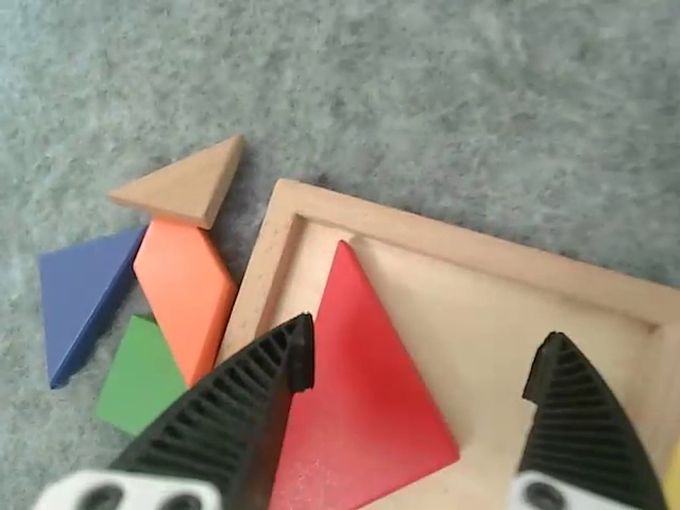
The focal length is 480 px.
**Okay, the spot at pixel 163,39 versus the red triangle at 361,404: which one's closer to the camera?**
the red triangle at 361,404

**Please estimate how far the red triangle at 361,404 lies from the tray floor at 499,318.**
5.2 centimetres

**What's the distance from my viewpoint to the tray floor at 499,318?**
15.2 centimetres

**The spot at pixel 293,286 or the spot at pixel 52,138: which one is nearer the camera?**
the spot at pixel 293,286

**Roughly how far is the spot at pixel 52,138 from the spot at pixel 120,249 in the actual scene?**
8.3 centimetres

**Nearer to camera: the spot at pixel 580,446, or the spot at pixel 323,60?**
the spot at pixel 580,446

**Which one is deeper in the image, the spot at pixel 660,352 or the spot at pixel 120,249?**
the spot at pixel 120,249

